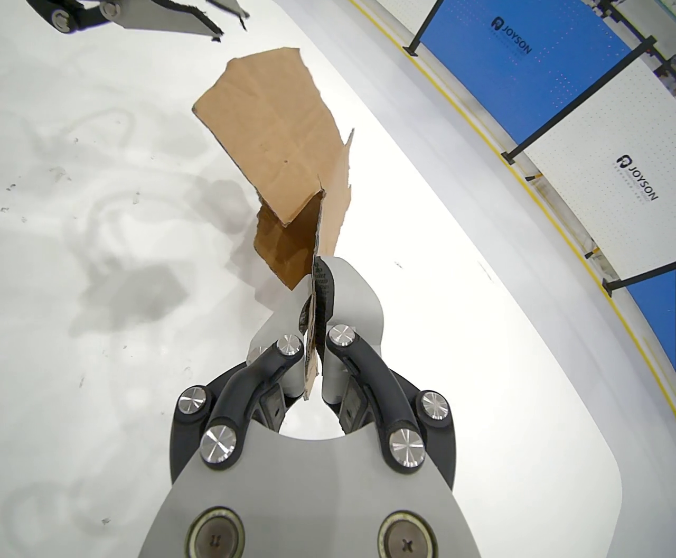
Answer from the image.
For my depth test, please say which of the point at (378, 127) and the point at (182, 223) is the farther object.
point at (378, 127)
